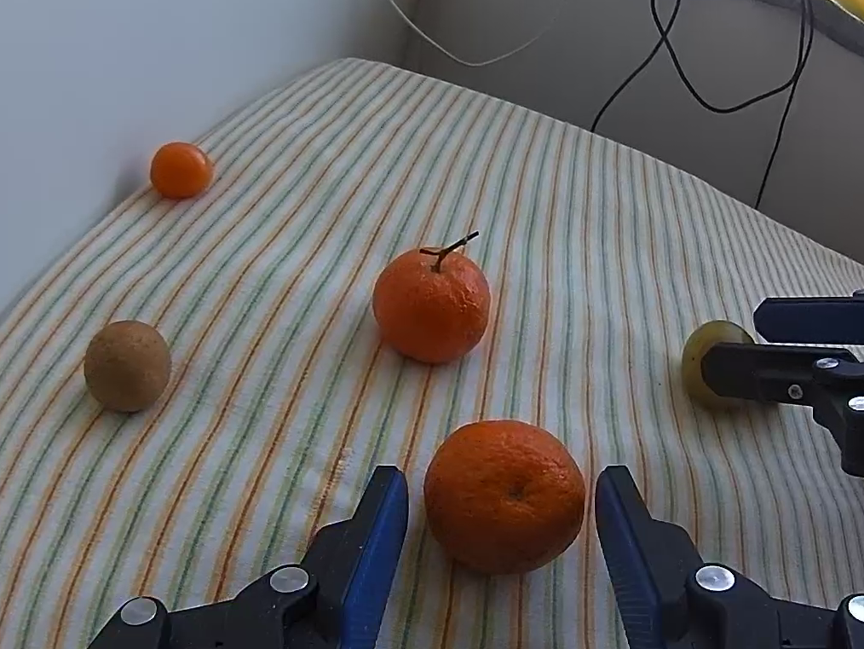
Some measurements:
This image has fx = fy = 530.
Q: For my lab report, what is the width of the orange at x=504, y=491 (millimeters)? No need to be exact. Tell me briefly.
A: The orange at x=504, y=491: about 37mm.
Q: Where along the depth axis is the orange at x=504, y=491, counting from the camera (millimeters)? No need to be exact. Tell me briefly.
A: That's 113mm.
